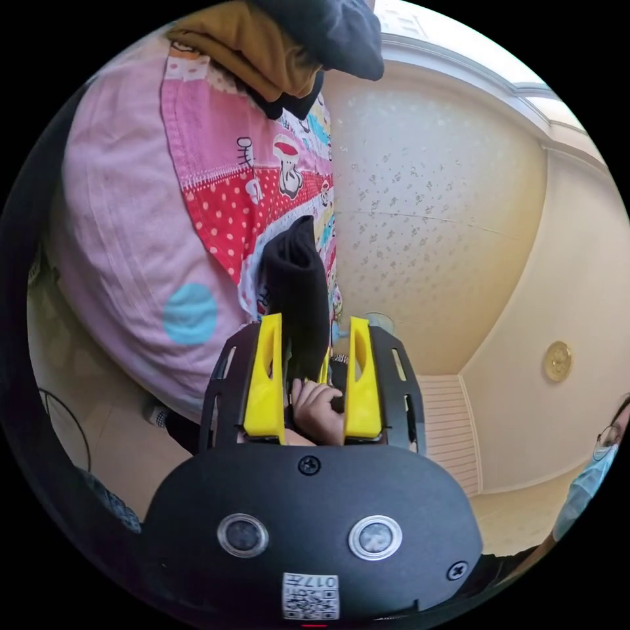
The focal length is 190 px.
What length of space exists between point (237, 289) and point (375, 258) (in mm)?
1839

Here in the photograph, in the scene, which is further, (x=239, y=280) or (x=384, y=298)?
(x=384, y=298)

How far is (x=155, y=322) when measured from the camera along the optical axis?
0.155m

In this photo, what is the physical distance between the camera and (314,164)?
0.698 meters

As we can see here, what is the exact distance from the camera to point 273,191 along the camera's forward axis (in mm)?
374

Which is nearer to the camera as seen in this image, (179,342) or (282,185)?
(179,342)

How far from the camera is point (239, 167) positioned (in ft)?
0.684

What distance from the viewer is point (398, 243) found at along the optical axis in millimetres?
1673

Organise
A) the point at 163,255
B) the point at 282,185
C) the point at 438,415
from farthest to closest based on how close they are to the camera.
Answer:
the point at 438,415 > the point at 282,185 > the point at 163,255

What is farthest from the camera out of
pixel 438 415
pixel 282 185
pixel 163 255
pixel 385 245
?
pixel 438 415

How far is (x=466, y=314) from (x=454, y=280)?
60.7 cm

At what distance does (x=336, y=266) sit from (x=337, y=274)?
0.094 meters

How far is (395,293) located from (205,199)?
7.029ft

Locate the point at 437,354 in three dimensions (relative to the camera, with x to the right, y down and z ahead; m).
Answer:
(1.914, 0.524, 2.518)

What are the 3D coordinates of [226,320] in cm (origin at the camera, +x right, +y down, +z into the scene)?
(-13.1, -0.1, 24.8)

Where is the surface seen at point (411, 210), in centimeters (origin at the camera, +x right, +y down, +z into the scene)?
(91.8, -106.3, 144.4)

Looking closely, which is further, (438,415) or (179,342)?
(438,415)

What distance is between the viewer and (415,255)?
1713mm

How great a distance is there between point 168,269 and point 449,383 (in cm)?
378.3

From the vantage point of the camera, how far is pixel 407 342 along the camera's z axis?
2.422m

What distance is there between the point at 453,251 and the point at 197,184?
2.237 metres

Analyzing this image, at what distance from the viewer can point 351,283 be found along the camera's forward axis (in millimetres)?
2038

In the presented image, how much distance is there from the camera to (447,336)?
2.269 meters
